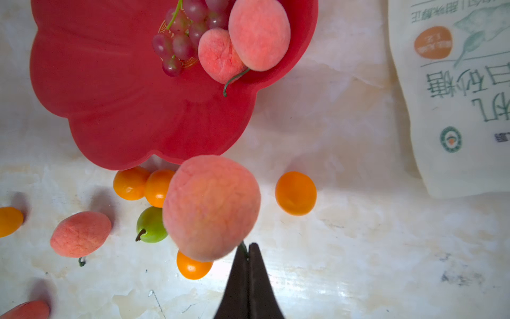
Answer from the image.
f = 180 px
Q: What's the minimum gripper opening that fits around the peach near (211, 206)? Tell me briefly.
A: Looks like 3.7 centimetres.
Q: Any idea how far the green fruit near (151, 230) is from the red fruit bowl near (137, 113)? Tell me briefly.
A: approx 10.6 centimetres
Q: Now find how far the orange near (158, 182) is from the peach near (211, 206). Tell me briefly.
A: Estimated: 11.3 centimetres.
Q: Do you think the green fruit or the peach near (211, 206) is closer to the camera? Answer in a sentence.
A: That's the peach.
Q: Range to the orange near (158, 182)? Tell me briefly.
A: Depth: 15.8 centimetres.
